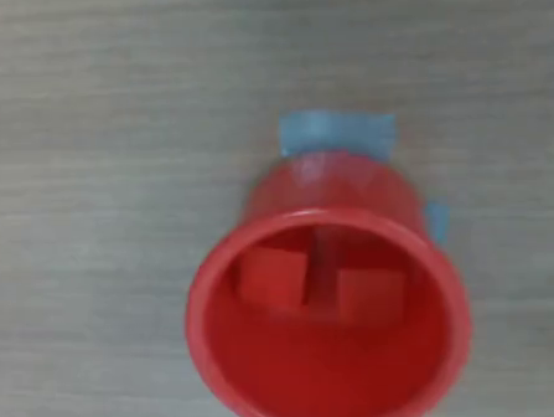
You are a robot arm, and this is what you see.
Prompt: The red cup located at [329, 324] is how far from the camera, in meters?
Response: approximately 0.322 meters

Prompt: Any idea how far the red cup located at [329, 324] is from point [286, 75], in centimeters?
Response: approximately 10.8 centimeters

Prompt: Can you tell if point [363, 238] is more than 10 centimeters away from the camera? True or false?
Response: true

